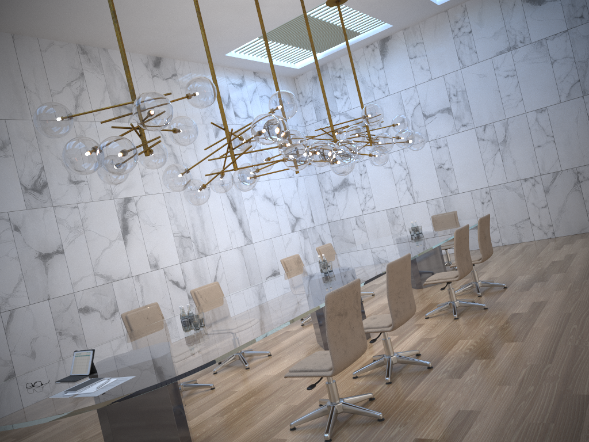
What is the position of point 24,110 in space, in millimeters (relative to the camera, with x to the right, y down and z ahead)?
(-3769, -1546, 7120)

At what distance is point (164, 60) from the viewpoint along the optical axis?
9421 millimetres

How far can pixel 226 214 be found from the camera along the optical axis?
9.97 meters

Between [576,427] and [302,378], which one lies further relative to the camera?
[302,378]

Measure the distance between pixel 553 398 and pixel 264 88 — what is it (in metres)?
9.72

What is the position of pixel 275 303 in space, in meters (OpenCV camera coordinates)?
(-0.18, 0.75, 4.65)

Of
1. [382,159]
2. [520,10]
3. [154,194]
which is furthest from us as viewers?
[520,10]

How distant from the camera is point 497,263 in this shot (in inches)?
342

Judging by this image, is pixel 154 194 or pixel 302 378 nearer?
pixel 302 378

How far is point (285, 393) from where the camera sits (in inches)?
185

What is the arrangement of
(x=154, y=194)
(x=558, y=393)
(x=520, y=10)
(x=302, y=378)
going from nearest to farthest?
(x=558, y=393)
(x=302, y=378)
(x=154, y=194)
(x=520, y=10)

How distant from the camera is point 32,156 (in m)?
7.09

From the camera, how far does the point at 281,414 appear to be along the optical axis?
4.20m

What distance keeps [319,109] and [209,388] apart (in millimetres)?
8613

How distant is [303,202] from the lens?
39.9ft

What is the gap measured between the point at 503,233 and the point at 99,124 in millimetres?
7988

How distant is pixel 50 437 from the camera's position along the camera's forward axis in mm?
5035

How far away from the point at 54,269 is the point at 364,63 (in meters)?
8.04

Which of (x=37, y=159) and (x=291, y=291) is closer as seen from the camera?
(x=291, y=291)

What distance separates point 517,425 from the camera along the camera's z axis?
10.2 feet

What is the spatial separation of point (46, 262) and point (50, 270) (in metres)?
0.12

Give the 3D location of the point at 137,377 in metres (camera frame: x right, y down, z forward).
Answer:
(-0.94, 0.94, 3.06)

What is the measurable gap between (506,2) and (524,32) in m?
0.70
